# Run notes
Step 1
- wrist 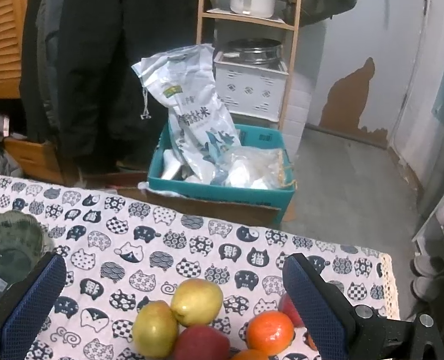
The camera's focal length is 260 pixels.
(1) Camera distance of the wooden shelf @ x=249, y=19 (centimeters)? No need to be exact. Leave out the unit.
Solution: 66
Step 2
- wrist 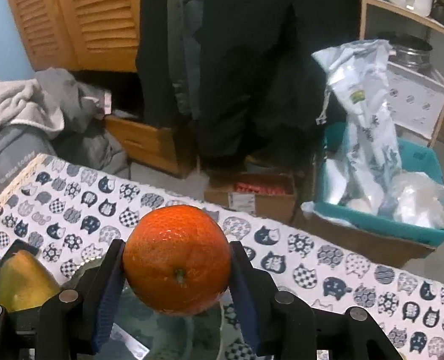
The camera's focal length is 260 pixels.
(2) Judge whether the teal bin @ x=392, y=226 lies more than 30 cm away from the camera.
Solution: Yes.
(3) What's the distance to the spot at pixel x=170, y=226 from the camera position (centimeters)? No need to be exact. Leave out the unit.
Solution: 10
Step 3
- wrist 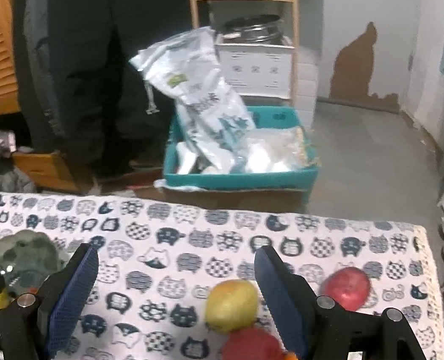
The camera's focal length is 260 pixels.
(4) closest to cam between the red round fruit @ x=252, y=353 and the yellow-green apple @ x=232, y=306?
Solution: red round fruit
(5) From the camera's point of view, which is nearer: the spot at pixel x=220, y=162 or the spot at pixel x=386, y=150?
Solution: spot at pixel x=220, y=162
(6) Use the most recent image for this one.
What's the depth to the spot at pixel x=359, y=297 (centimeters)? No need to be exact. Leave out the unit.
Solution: 29
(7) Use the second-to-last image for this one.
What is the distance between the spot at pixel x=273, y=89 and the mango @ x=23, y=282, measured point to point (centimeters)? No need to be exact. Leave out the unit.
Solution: 57
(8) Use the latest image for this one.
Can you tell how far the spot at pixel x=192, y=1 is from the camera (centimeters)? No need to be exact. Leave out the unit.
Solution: 61
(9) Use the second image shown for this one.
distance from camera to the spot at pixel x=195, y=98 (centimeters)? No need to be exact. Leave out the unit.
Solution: 56
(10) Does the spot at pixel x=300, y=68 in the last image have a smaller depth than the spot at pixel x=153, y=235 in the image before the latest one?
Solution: No.
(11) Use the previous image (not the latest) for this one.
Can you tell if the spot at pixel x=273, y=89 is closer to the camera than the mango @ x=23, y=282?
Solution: No.
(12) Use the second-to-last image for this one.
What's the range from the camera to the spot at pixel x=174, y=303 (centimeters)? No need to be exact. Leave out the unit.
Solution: 9
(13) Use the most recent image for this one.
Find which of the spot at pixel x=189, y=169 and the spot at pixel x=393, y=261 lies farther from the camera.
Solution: spot at pixel x=189, y=169
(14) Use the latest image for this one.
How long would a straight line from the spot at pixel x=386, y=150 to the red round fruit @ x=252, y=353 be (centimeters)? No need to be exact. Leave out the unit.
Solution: 134
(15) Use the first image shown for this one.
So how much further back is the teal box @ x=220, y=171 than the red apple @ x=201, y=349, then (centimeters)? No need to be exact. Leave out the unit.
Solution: 38
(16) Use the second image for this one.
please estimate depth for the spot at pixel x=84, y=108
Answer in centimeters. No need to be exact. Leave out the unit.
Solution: 76
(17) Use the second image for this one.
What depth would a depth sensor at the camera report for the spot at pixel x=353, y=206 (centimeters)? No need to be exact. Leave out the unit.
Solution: 51
